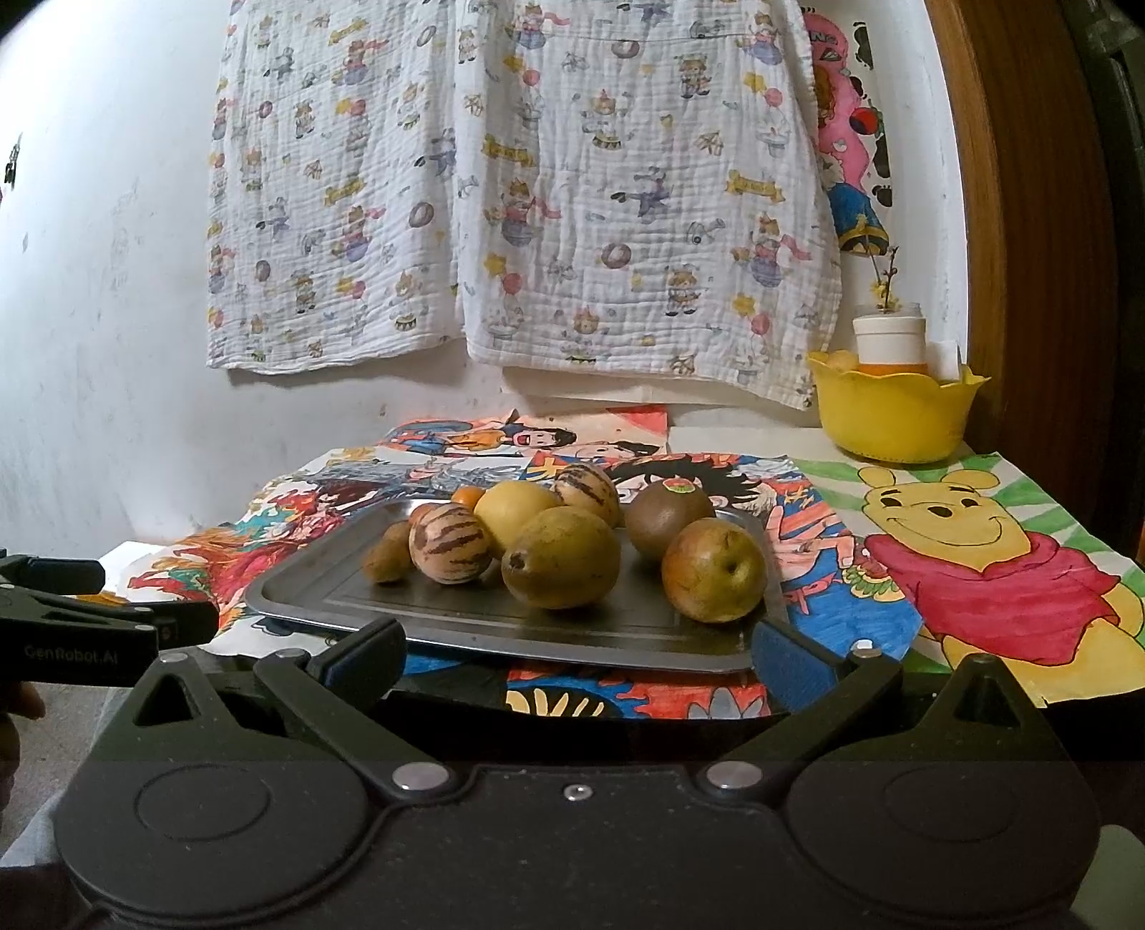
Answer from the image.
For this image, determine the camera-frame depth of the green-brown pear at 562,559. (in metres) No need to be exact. about 0.25 m
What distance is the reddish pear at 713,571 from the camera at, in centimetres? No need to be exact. about 23 cm
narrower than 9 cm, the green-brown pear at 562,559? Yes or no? yes
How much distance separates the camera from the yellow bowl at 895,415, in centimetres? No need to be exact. about 44 cm
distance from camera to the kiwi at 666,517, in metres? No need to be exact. about 0.31 m
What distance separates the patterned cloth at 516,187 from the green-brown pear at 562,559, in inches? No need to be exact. about 20 in
